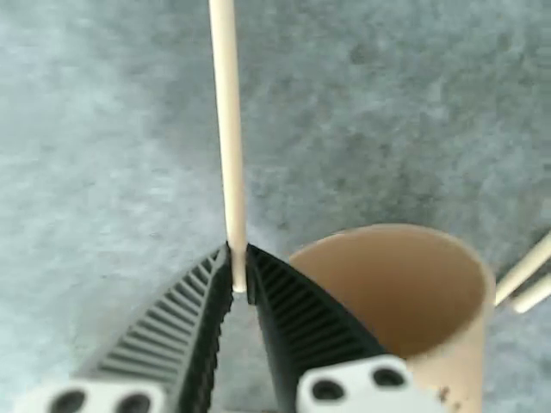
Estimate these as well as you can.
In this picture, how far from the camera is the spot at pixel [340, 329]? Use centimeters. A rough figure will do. 9 centimeters
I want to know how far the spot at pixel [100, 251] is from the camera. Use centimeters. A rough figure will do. 20 centimeters
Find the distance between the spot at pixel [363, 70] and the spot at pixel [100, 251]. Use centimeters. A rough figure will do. 15 centimeters
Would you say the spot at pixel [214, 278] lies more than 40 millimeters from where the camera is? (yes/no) Yes
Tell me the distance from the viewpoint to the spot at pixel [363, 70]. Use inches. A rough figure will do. 6 inches
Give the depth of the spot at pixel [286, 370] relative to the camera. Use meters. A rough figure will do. 0.08 meters
